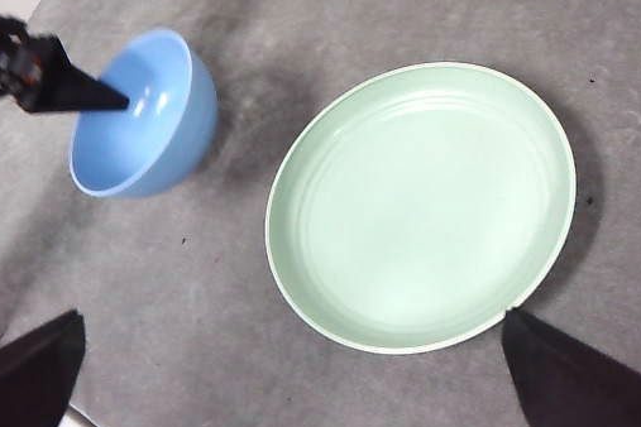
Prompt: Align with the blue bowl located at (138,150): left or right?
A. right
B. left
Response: B. left

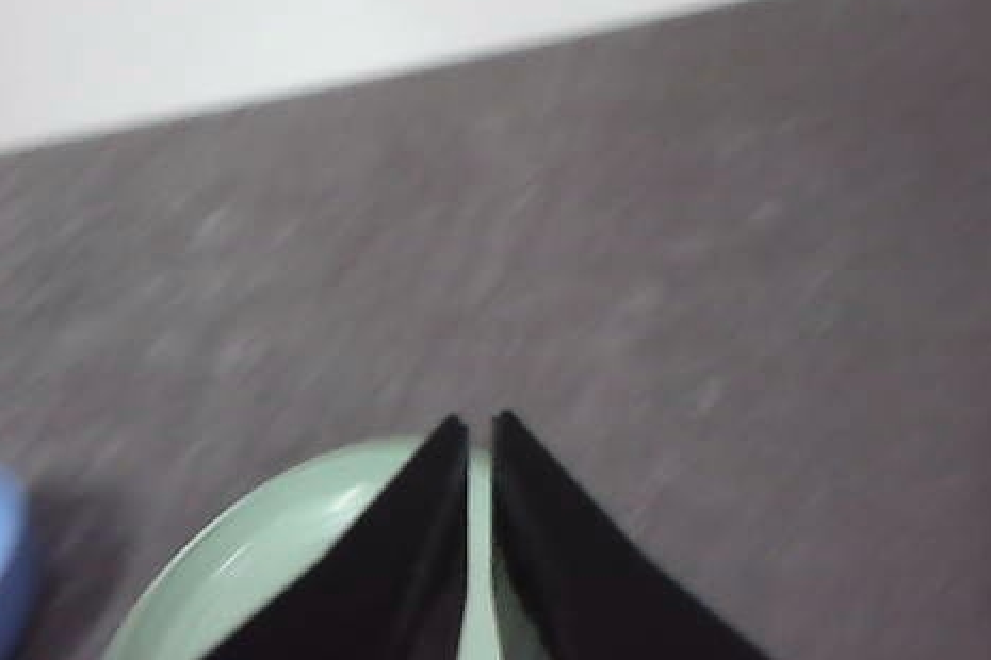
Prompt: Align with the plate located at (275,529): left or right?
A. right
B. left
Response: B. left

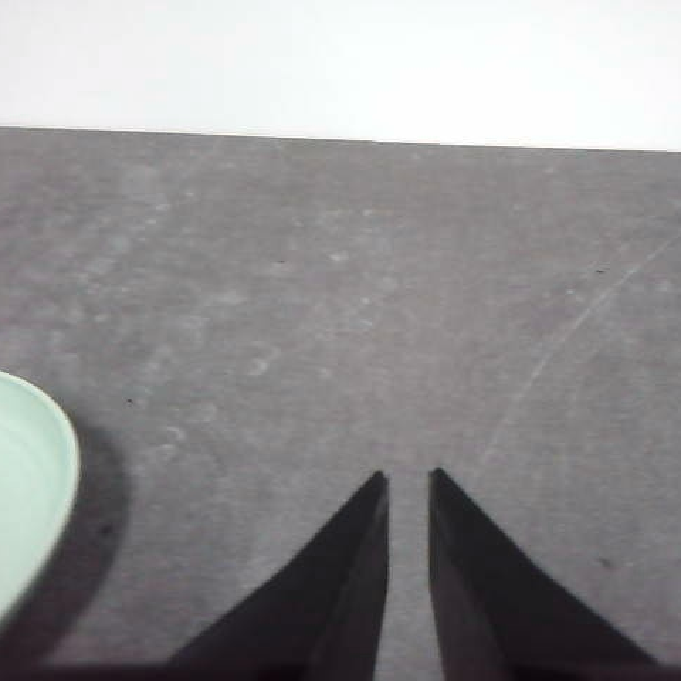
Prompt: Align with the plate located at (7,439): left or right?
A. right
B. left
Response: B. left

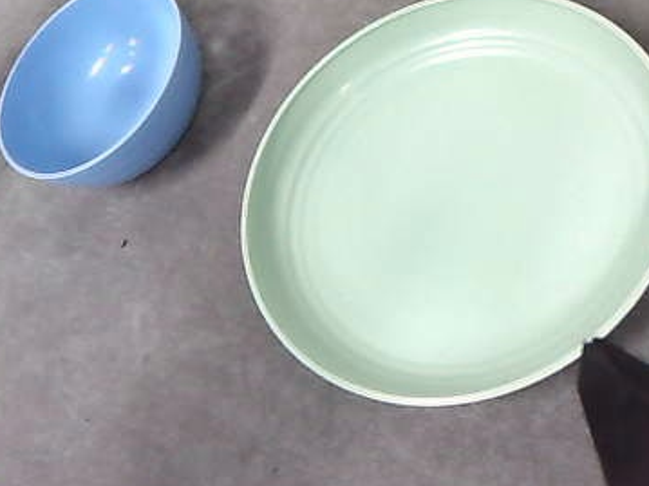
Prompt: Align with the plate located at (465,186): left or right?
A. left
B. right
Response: B. right

